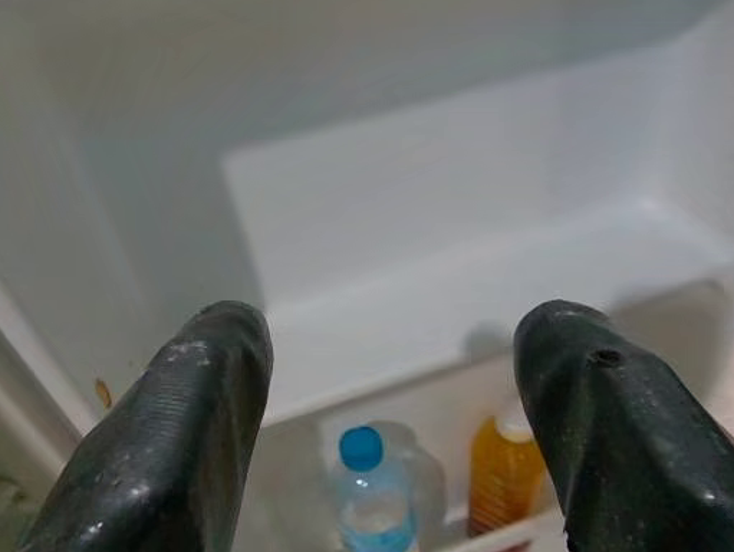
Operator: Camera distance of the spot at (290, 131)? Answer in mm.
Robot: 297 mm
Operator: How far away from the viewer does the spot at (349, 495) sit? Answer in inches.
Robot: 17.7 in
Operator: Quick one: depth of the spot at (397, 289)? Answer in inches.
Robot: 14.1 in
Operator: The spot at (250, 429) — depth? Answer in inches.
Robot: 3.4 in
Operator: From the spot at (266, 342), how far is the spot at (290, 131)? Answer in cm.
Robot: 21.7 cm
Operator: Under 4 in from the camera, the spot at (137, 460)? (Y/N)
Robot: Y
